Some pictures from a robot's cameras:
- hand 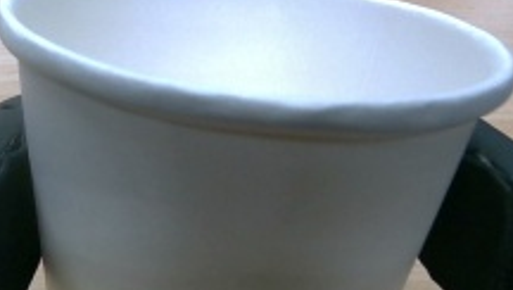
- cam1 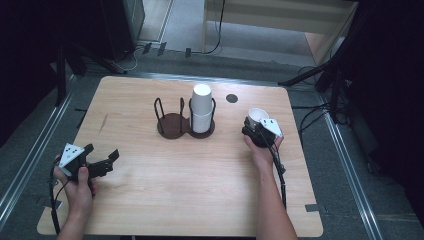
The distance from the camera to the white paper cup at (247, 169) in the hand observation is 0.052 m.
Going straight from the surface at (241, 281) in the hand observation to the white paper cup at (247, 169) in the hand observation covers 0.015 m.
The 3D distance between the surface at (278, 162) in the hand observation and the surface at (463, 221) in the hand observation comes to 0.041 m.
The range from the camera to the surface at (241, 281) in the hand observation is 0.060 m.
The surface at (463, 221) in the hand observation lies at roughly 0.081 m from the camera.
